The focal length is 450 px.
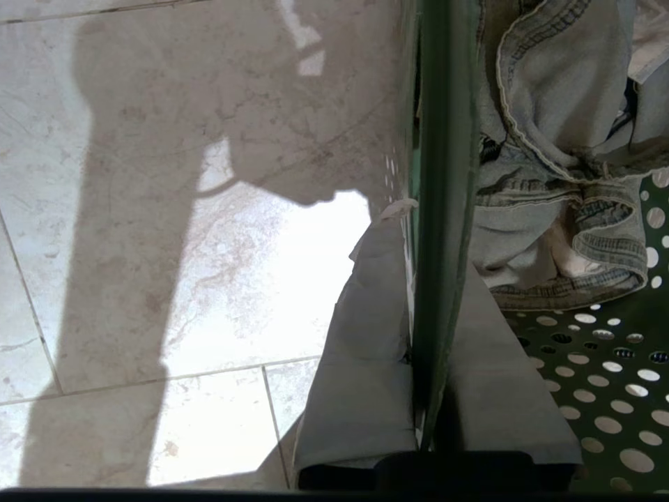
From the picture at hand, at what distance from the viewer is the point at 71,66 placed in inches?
17.24

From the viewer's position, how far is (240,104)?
0.435m

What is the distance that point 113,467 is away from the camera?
0.509 metres

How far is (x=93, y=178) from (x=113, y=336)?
16.0 cm

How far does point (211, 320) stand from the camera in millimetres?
480

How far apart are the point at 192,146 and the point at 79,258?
6.34 inches

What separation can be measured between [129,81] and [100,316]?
0.232m

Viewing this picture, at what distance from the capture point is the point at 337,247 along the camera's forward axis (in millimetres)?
455

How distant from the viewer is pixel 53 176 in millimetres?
457

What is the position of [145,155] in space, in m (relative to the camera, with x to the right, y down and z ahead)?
(-0.179, -0.092, 0.451)

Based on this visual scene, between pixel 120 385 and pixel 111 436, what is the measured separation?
0.195 feet

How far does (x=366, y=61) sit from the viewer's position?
0.420 m

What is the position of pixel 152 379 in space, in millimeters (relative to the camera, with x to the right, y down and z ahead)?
(-191, 136, 495)

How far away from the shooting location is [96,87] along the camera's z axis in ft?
1.447
